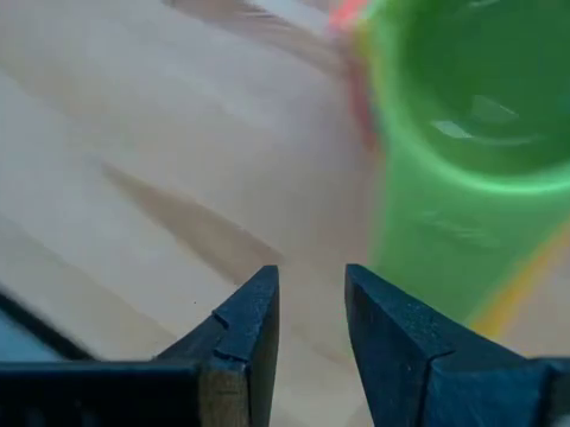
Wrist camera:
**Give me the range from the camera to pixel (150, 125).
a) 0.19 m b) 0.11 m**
a

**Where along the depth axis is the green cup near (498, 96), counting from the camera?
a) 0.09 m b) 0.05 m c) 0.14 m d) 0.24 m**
c

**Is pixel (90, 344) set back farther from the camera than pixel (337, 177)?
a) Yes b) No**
a

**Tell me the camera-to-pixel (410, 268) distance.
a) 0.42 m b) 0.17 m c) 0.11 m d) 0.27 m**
c

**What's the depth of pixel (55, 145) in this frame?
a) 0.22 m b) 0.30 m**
a

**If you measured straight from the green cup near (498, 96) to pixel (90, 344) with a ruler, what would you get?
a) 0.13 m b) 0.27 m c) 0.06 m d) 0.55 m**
b

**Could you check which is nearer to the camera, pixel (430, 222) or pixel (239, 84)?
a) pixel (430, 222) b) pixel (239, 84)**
a

